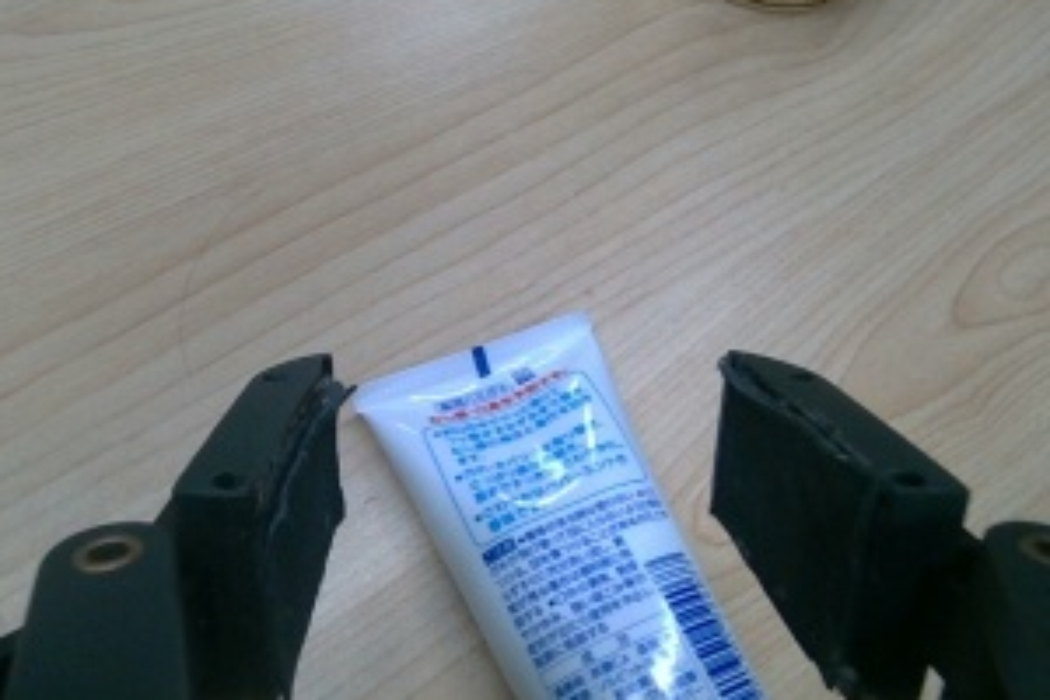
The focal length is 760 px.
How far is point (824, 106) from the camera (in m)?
0.235
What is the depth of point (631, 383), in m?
0.194
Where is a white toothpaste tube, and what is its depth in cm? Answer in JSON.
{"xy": [495, 421], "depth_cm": 17.6}
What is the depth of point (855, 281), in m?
0.209
